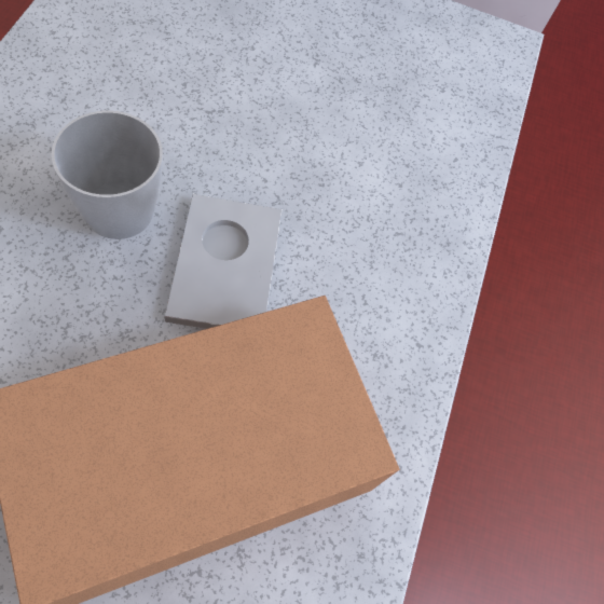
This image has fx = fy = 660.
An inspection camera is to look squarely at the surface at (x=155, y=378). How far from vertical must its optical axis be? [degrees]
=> approx. 0 deg
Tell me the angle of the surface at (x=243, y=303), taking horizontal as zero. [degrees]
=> approx. 0 deg
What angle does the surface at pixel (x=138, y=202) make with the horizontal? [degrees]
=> approx. 84 deg
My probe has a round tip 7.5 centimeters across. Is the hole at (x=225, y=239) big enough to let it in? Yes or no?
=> no
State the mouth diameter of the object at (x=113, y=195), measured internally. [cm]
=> approx. 8.0 centimeters
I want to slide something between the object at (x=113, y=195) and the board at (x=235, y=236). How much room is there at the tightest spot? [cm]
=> approx. 2.9 centimeters
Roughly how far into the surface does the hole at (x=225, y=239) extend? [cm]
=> approx. 0.9 centimeters
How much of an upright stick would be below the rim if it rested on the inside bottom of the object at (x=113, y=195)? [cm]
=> approx. 7.8 centimeters
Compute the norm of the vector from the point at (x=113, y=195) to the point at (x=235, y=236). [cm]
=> approx. 12.5 centimeters
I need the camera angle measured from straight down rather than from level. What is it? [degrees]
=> approx. 27 deg
